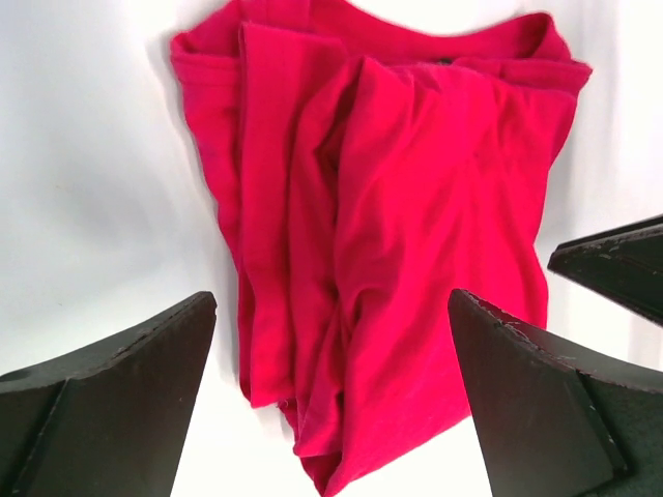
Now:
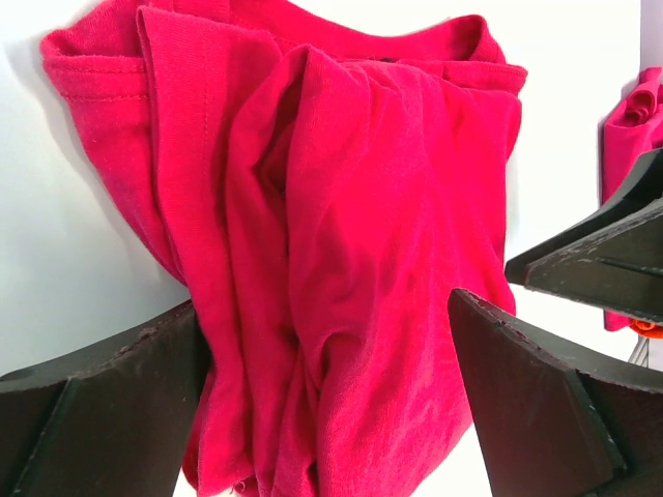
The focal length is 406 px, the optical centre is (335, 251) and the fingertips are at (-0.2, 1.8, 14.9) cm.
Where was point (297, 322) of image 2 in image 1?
[338, 276]
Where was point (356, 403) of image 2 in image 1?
[381, 348]
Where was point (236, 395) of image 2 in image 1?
[282, 327]
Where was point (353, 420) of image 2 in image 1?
[378, 362]
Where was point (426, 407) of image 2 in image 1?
[447, 365]
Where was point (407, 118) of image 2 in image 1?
[449, 115]
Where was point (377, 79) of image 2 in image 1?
[424, 81]
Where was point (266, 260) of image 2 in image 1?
[317, 225]
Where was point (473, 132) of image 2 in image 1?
[521, 127]
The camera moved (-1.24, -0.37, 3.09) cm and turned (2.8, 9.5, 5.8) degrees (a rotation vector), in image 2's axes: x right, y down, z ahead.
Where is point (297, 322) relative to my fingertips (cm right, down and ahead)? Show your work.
Same point in image 1: (338, 276)
Lens distortion: small
Without the rotation = (338, 276) rotated by (-2.8, -9.5, -5.8) degrees = (274, 299)
Parallax in x = 274 - 297 = -23 px
Pixels from centre = 274 - 335 = -61 px
Depth = (focal length × move right - pixels from centre × move ahead) / parallax = (406 × (-1.24) - (-61) × 3.09) / (-23) = (-503.44 - (-188.49)) / (-23) = -314.95 / (-23) = 13.7 cm
Right of the camera = (x - centre x) × depth / focal length = (297 - 335) × 13.7 / 406 = -1.3 cm
Down from the camera = (y - centre y) × depth / focal length = (322 - 251) × 13.7 / 406 = 2.4 cm
Offset = (right, down, depth) - fingertips = (-1.3, 2.4, 13.7) - (-0.2, 1.8, 14.9) = (-1.1, 0.6, -1.2) cm
Would closing now pinch that exact spot? yes
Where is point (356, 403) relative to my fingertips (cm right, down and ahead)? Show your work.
Same point in image 1: (381, 348)
Lens distortion: small
Without the rotation = (381, 348) rotated by (-2.8, -9.5, -5.8) degrees = (324, 367)
Parallax in y = 367 - 403 = -36 px
Pixels from centre = 367 - 251 = 116 px
Depth = (focal length × move down - pixels from centre × move ahead) / parallax = (406 × (-0.37) - 116 × 3.09) / (-36) = (-150.22 - 358.44) / (-36) = -508.66 / (-36) = 14.1 cm
Right of the camera = (x - centre x) × depth / focal length = (356 - 335) × 14.1 / 406 = 0.7 cm
Down from the camera = (y - centre y) × depth / focal length = (403 - 251) × 14.1 / 406 = 5.3 cm
Offset = (right, down, depth) - fingertips = (0.7, 5.3, 14.1) - (-0.2, 1.8, 14.9) = (0.9, 3.5, -0.8) cm
Would closing now pinch that exact spot? maybe
